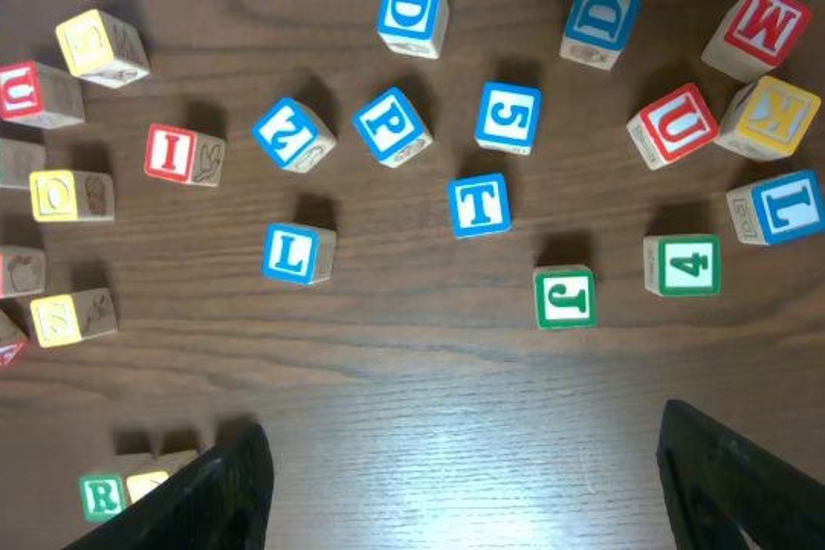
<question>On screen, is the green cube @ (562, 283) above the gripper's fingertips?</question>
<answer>Yep.</answer>
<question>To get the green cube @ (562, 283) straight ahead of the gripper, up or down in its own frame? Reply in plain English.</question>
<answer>Shift down.</answer>
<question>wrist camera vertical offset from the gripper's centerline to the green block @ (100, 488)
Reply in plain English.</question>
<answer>Offset is 183 mm down.</answer>
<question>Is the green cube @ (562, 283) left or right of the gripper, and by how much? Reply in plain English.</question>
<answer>58 mm right, approximately.</answer>
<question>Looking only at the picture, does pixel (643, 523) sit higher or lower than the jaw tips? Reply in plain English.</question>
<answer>In the picture, pixel (643, 523) appears lower than the jaw tips.</answer>
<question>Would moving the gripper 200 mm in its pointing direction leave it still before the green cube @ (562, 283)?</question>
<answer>nope</answer>
